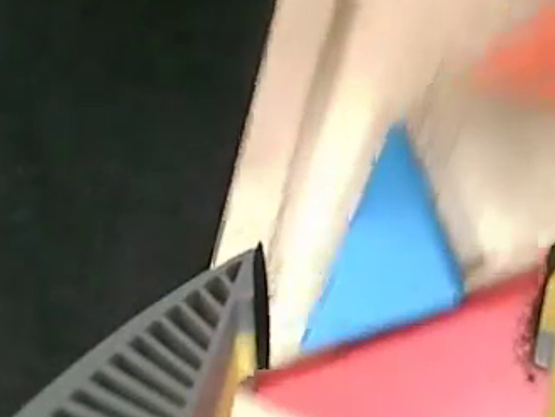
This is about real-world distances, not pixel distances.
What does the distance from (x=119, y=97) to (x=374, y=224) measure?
56 mm

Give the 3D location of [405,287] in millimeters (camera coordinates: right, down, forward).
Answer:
(24, 15, 145)

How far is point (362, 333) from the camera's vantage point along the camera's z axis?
15.1cm

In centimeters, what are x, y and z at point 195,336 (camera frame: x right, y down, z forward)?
(-1.1, 1.8, 10.8)

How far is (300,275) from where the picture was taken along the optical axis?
153 millimetres

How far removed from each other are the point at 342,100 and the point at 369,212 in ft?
0.07

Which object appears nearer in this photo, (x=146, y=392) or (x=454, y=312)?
(x=146, y=392)

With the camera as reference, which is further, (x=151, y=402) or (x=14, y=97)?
(x=14, y=97)

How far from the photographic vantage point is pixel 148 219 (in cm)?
15.9

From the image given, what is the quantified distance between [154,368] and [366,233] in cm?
5.7

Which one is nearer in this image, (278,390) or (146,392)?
(146,392)

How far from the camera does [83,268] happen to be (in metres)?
0.17

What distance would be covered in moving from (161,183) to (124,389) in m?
0.07

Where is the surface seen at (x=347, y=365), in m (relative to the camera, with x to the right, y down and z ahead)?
(0.014, 0.031, 0.154)

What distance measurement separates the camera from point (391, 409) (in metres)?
0.15

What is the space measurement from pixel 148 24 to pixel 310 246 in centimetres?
5.3

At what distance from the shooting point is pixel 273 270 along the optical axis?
0.504ft

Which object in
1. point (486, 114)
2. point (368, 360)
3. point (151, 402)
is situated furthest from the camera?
point (368, 360)

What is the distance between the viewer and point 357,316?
5.90 inches

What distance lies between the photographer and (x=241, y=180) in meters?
0.15

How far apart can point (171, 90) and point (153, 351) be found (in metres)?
0.06

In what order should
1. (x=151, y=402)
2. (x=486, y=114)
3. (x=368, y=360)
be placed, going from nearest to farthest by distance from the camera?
(x=151, y=402) < (x=486, y=114) < (x=368, y=360)

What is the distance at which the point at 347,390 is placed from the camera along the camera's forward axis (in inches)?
6.14
